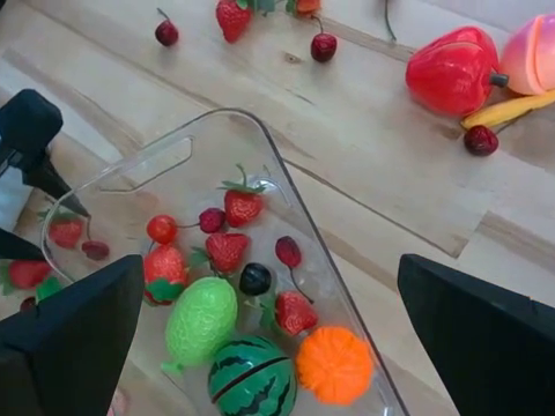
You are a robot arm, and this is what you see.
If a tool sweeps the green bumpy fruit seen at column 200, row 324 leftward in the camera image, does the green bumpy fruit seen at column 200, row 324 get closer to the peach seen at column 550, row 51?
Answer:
No
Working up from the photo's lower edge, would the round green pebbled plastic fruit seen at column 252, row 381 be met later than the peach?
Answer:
No
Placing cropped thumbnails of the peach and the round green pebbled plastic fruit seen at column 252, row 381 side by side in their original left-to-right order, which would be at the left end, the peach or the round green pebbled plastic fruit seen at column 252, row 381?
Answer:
The round green pebbled plastic fruit
